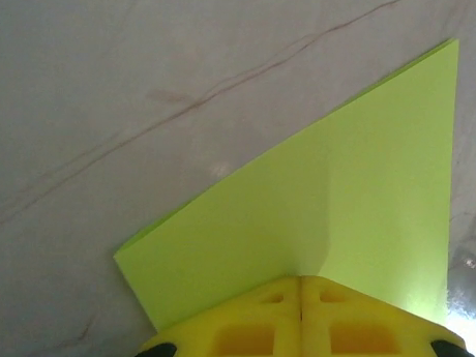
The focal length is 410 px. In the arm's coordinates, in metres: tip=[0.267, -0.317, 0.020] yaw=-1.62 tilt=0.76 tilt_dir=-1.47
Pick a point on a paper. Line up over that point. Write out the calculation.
Paper: at (346, 203)
Where the gripper would land: (294, 294)
Offset right in the picture ≈ 0.016 m
Offset up in the picture ≈ 0.019 m
Picture right, in the arm's axes = (cos(yaw), sin(yaw)) = (cos(-1.62), sin(-1.62)) = (-0.049, -0.999)
Picture up, in the arm's axes = (-sin(yaw), cos(yaw)) = (0.999, -0.049)
Move = offset right · picture right + offset up · picture up = 0.016 · (-0.049, -0.999) + 0.019 · (0.999, -0.049) = (0.018, -0.017) m
Target = tip + move = (0.267, -0.317) + (0.018, -0.017) = (0.285, -0.334) m
Length of the move = √(0.018² + (-0.017)²) = 0.025 m
Lined up already (within 0.02 m)? 0.025 ≥ 0.02, so no
